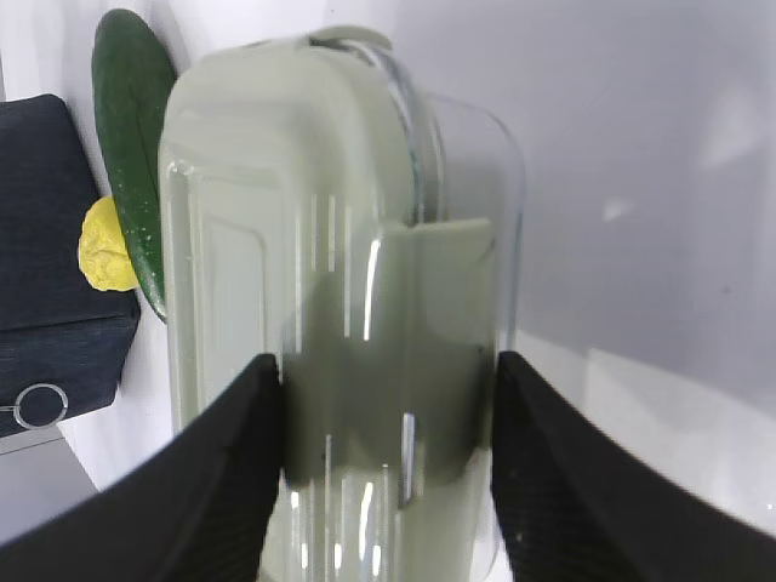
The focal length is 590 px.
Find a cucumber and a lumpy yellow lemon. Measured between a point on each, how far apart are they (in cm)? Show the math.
Cucumber: at (133, 73), depth ≈ 28.5 cm
Lumpy yellow lemon: at (103, 260), depth ≈ 31.5 cm
Gap in the image plane ≈ 9.3 cm
Depth gap = 31.5 − 28.5 = 3.0 cm
Distance = √(gap in the image plane² + depth gap²) = √(9.3² + 3.0²) = 9.8 cm
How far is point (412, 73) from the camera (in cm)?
16.8
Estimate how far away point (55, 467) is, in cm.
128.9
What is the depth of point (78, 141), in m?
0.467
